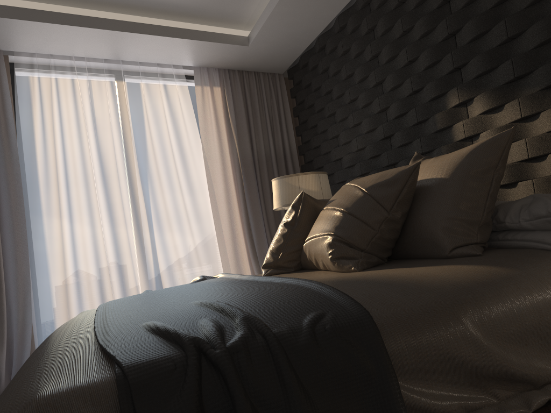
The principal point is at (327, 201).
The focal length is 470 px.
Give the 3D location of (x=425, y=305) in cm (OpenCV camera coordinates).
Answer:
(26, 27, 124)

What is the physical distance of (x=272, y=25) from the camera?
12.5 feet

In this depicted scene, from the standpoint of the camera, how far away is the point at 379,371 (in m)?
1.06

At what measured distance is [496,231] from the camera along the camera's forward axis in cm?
196

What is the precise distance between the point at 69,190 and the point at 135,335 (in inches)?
122

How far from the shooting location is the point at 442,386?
118cm

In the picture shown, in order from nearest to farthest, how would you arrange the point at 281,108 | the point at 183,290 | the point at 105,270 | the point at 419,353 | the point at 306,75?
the point at 419,353 → the point at 183,290 → the point at 105,270 → the point at 306,75 → the point at 281,108

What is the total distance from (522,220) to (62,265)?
3.36 m

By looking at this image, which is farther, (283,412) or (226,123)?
(226,123)

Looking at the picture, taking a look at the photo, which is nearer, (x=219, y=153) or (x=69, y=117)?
(x=69, y=117)

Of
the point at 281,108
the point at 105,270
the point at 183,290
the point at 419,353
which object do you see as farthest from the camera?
the point at 281,108

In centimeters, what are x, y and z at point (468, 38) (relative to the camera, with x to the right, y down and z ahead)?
(76, -88, 255)

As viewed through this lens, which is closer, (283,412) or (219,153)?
(283,412)

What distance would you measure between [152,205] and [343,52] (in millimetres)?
2086

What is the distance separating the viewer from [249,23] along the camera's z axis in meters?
4.14

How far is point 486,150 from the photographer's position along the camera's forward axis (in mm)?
1849

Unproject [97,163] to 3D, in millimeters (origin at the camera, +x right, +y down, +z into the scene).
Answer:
(-1918, -321, 3941)

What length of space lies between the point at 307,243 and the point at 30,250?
2.58 m

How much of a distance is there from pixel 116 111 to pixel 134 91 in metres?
0.24

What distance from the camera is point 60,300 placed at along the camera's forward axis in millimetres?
3591

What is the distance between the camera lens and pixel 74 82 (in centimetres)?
384

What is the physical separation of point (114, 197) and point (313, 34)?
217cm

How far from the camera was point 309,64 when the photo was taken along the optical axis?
4382mm
